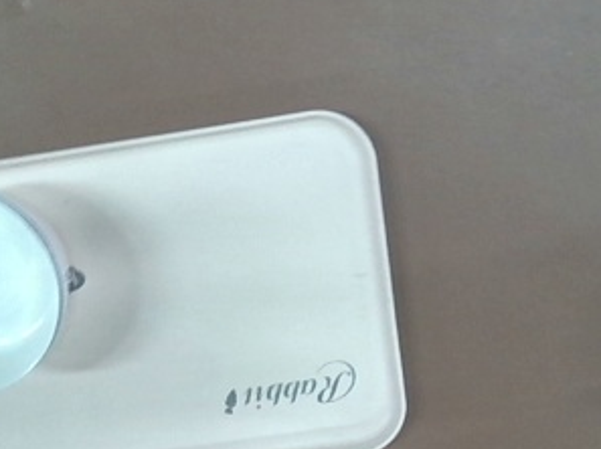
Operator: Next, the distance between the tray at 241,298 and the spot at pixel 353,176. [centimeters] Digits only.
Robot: 10.2
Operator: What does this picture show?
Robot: A white tray with rounded corners and upside-down lettering lies on a brownish surface, with a pale bluish round object partly in view on its left side.
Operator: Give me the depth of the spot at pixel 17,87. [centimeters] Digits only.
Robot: 47.3
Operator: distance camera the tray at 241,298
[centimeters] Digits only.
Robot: 49.3
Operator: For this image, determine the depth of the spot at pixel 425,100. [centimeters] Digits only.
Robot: 47.6
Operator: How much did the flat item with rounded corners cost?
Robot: Can't tell from the photo.
